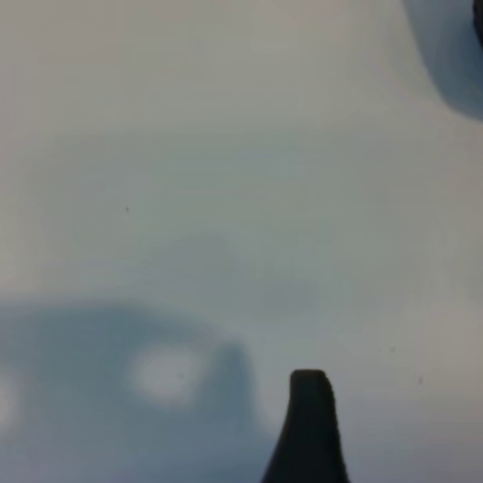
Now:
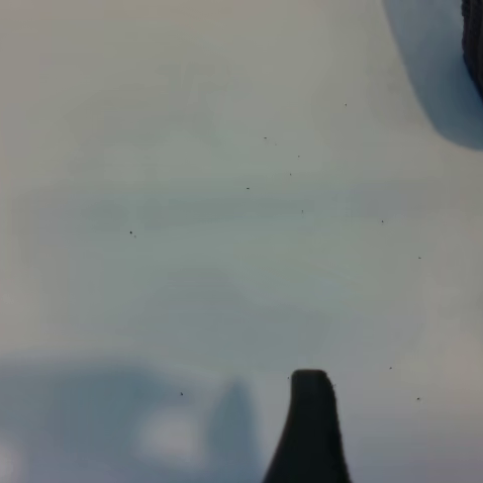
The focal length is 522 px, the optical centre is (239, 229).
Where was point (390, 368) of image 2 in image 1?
[391, 349]
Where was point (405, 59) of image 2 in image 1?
[413, 22]
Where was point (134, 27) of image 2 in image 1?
out of view
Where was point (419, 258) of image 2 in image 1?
[423, 236]
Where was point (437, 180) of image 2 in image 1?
[443, 154]
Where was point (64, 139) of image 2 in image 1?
[54, 110]
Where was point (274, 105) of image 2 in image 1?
[275, 73]
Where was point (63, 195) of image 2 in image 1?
[54, 170]
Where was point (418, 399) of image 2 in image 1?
[419, 381]
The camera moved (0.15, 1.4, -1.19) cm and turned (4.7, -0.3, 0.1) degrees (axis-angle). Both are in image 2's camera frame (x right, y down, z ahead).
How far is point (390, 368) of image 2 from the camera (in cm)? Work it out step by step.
In image 1: (391, 349)
Lens distortion: small
Without the rotation = (391, 349) rotated by (-4.7, 0.3, -0.1) degrees = (398, 395)
Parallax in y = 395 − 368 = 27 px
Pixels from centre = 395 − 229 = 166 px
Depth = (focal length × move down − pixels from centre × move ahead) ÷ parallax = (522 × 1.4 − 166 × (-1.19)) ÷ 27 = (730.8 − (-197.54)) ÷ 27 = 928.34 ÷ 27 = 34.4 cm
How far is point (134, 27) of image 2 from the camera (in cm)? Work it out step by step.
In image 1: out of view, so can't triangulate
Depth by eye ≈ 47.9 cm
